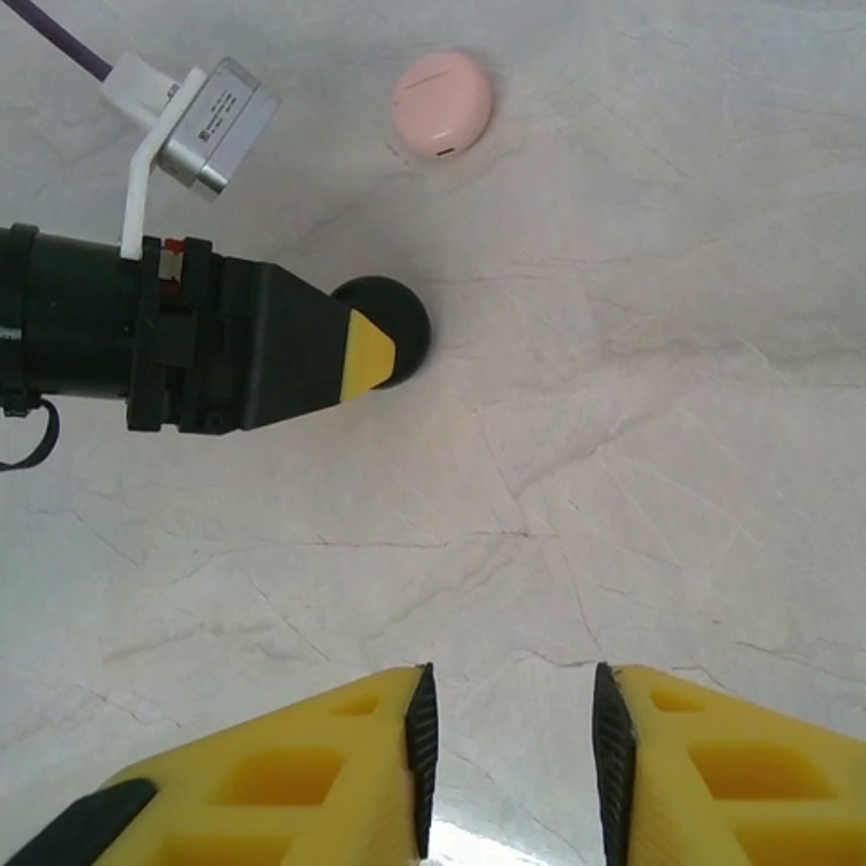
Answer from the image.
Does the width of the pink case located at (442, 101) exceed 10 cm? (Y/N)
N.

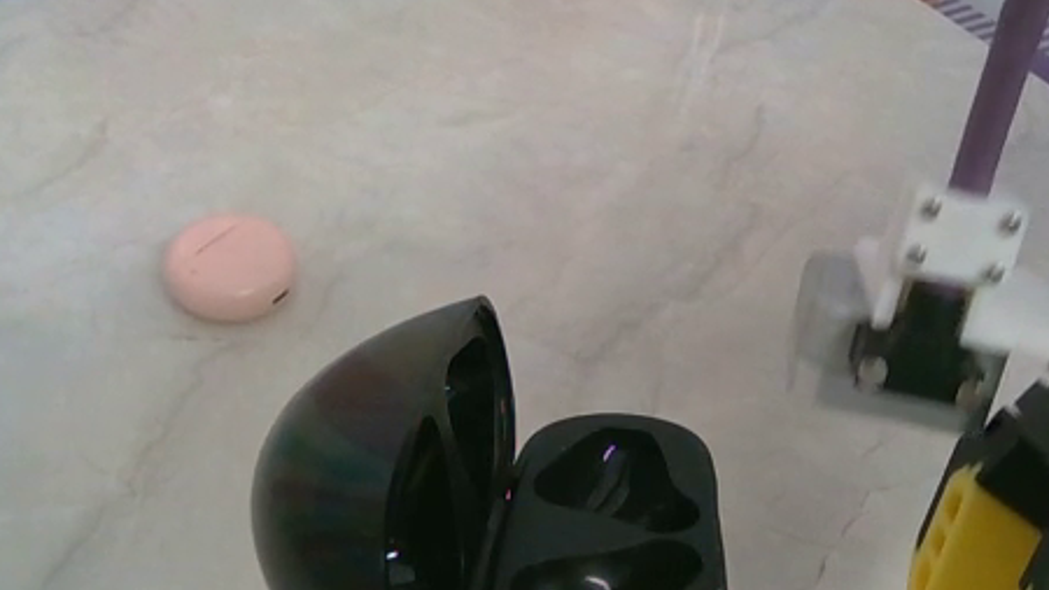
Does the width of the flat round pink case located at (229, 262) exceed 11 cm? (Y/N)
N.

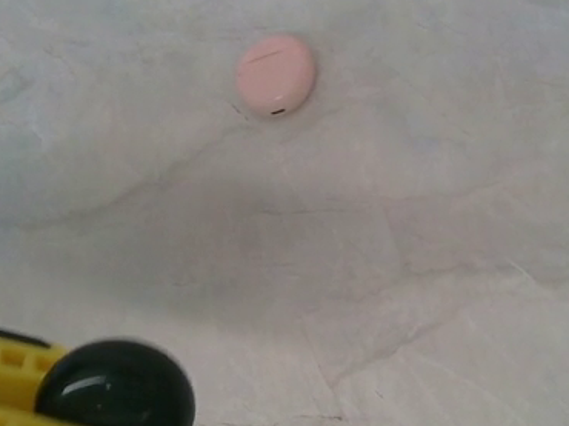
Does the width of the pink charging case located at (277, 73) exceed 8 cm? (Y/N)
N.

